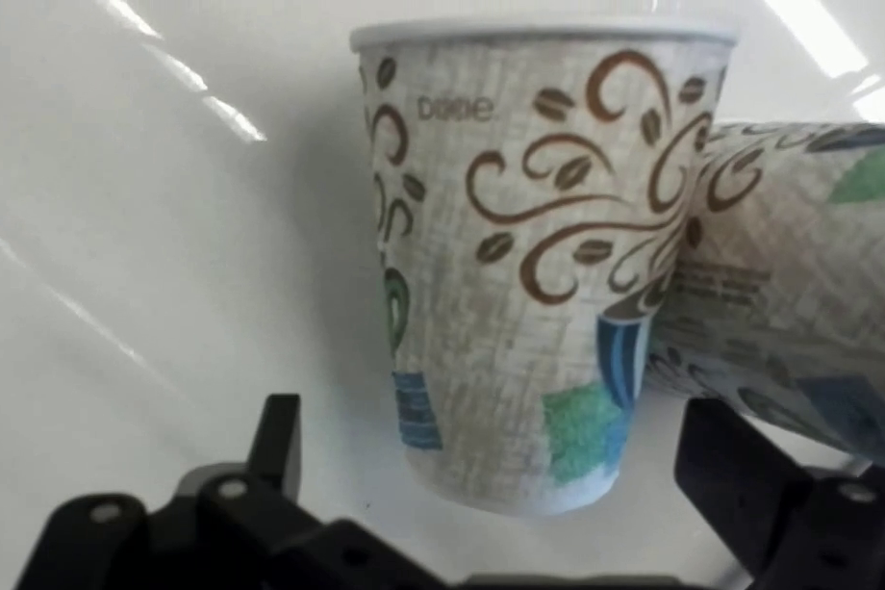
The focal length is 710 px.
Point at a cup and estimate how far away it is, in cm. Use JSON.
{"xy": [808, 330], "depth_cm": 14.4}
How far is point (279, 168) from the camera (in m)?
0.212
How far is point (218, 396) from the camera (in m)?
0.227
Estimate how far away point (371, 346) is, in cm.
22.7
